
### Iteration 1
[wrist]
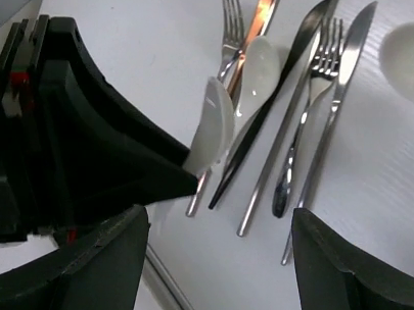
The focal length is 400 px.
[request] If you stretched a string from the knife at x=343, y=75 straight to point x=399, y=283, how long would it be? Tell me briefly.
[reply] Roughly 0.247 m.
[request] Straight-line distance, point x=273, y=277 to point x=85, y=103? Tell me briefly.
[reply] Approximately 0.225 m.
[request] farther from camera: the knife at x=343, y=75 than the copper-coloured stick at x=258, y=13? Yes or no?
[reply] No

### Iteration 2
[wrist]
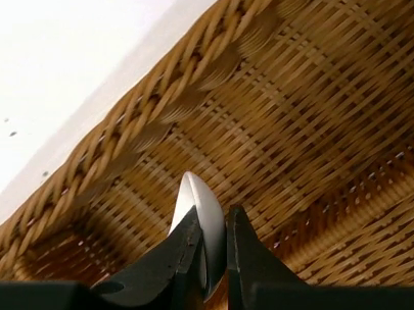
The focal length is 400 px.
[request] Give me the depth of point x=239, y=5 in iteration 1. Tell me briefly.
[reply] 0.371 m or so.

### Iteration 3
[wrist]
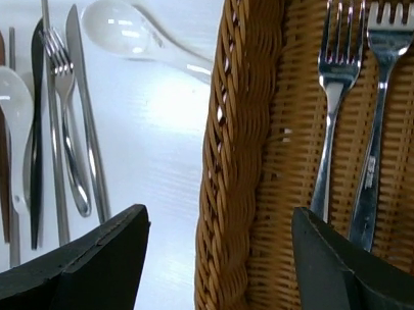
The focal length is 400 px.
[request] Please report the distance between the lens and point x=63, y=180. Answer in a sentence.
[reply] The camera is 0.369 m from point x=63, y=180.
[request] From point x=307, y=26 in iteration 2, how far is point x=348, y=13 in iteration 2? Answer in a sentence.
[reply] The distance is about 0.021 m.
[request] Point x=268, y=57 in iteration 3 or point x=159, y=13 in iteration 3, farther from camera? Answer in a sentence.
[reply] Point x=159, y=13 in iteration 3, it's more distant.

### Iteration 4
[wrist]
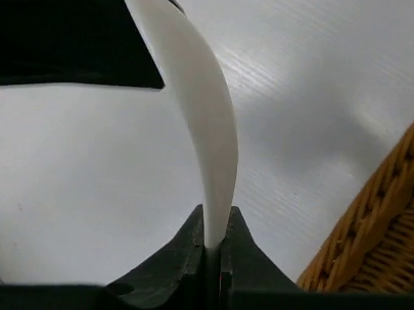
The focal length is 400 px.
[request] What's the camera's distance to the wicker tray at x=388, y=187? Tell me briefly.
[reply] Approximately 0.210 m.
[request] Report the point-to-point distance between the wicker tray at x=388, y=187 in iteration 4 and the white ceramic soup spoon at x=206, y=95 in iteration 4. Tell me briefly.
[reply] approx 0.145 m
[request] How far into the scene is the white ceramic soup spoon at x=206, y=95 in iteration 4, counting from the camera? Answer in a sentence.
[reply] I'd estimate 0.109 m.
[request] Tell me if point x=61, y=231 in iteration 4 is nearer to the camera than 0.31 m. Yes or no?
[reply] No
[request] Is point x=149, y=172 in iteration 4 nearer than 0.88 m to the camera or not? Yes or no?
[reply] Yes
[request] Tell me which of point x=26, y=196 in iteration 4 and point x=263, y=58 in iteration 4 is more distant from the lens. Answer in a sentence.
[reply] It would be point x=26, y=196 in iteration 4.
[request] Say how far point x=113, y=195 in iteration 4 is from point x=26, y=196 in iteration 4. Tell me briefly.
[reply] Just about 0.115 m.
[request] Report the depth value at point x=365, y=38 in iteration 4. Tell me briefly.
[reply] Depth: 0.274 m.
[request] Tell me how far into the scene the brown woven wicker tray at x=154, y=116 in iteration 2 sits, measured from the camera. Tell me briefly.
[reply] Estimated at 0.181 m.
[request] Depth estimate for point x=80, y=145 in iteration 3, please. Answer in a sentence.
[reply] Its depth is about 0.358 m.
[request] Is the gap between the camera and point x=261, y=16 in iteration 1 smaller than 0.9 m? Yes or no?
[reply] Yes
